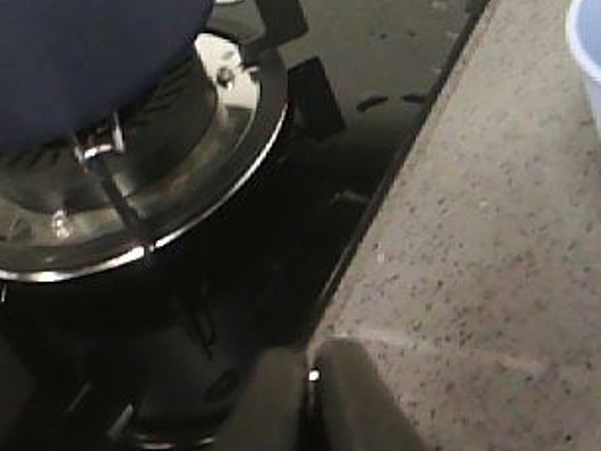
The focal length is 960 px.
Measure the straight-line distance from the point at (479, 170) to the point at (52, 12). In centimetres, please. Answer in JSON.
Answer: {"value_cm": 17.7}
Measure the straight-line distance from the point at (448, 50) to the point at (578, 121). In centimetres, please. Answer in JSON.
Answer: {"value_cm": 7.8}
Measure the straight-line distance from the point at (402, 142) to the point at (97, 32). In centimetres, please. Answer in JSON.
Answer: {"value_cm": 13.5}
is the point at (73, 390) behind the point at (448, 50) depth-wise
Answer in JSON.
Answer: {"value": false}
How far is the point at (97, 32) from me, looking through this camera (centimetres)? Answer in JSON.
Answer: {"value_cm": 35.9}
Quick one: depth of the point at (578, 121) (centimetres)? Answer in JSON.
Answer: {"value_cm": 39.1}
How far is the point at (52, 12) from me, looking through this camera (centimetres)? Answer in JSON.
Answer: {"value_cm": 34.6}
Say the depth of the point at (479, 170). In centimetres, please. Answer in JSON.
Answer: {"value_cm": 39.0}
